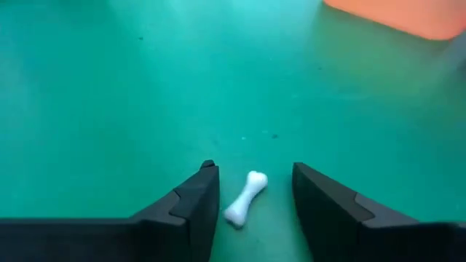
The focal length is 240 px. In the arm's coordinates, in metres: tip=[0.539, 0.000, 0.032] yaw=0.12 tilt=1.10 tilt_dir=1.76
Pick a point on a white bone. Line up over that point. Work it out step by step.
White bone: pixel (247, 197)
Going straight down, the gripper lands at: (258, 172)
Error right in the image ≈ -0.005 m
Error up in the image ≈ -0.014 m
Image right, in the arm's axes = (cos(yaw), sin(yaw)) = (cos(0.12), sin(0.12)) = (0.993, 0.120)
Image up, in the arm's axes = (-sin(yaw), cos(yaw)) = (-0.120, 0.993)
Move = error right × image right + error up × image up = -0.005 × (0.993, 0.120) + (-0.014) × (-0.120, 0.993) = (-0.003, -0.015) m
Goal = tip + move = (0.539, 0.000) + (-0.003, -0.015) = (0.536, -0.015) m
Length of the move = √((-0.003)² + (-0.015)²) = 0.015 m
Lined up before the move (within 0.02 m)? 0.015 < 0.02, so yes
